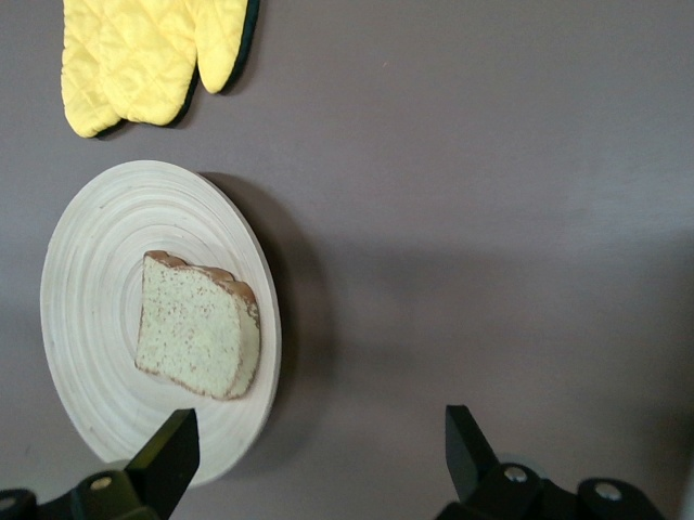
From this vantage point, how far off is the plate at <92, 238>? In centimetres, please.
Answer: 42.6 cm or so.
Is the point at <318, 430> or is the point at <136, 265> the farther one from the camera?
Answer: Probably the point at <136, 265>.
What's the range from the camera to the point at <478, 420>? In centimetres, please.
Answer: It's about 30.7 cm away.
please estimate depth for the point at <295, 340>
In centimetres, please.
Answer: Estimated at 37.0 cm.
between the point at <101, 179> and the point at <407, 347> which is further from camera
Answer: That would be the point at <101, 179>.
